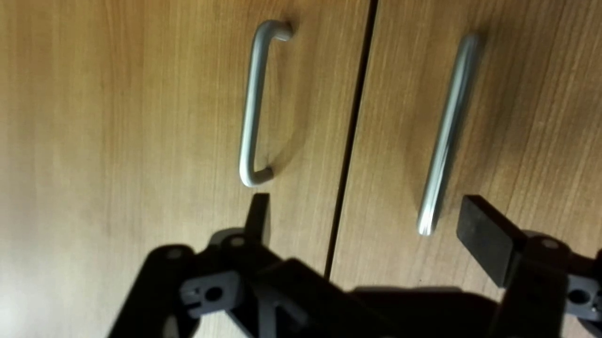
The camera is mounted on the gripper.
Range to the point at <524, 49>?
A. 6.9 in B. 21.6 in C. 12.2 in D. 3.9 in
A
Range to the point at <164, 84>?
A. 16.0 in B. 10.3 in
B
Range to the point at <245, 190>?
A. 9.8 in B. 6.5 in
A
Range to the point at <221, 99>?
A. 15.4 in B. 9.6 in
B
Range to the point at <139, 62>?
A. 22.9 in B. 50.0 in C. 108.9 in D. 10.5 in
D
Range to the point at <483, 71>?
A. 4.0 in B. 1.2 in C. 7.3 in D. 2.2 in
C
